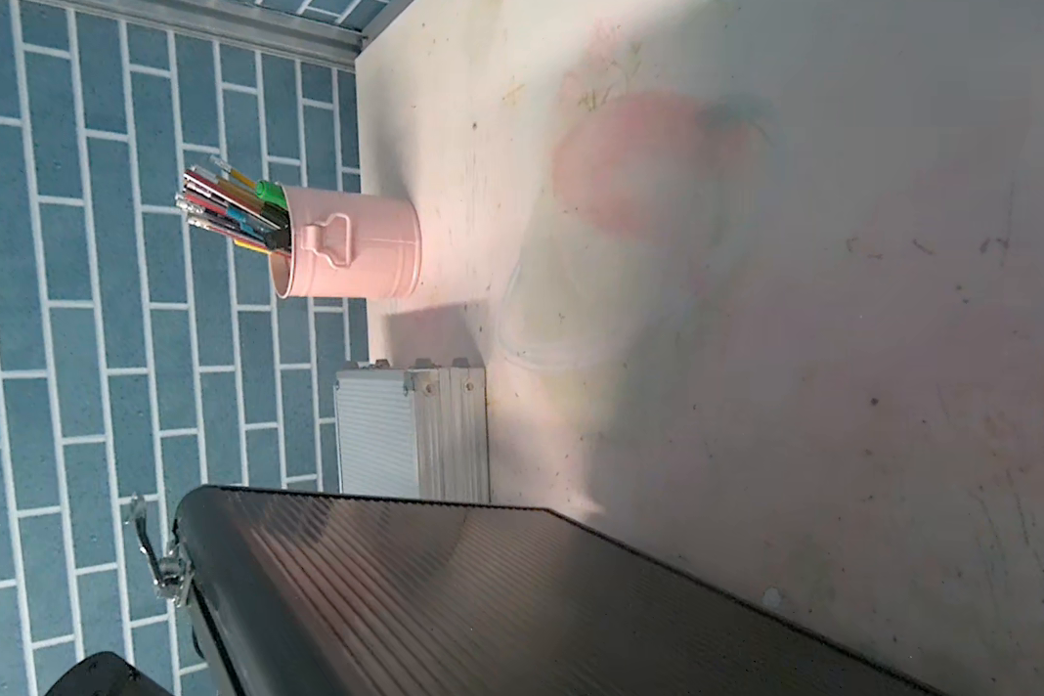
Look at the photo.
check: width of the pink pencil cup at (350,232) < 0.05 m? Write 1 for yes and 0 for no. 0
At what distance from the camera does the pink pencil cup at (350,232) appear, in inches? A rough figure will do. Approx. 22 in
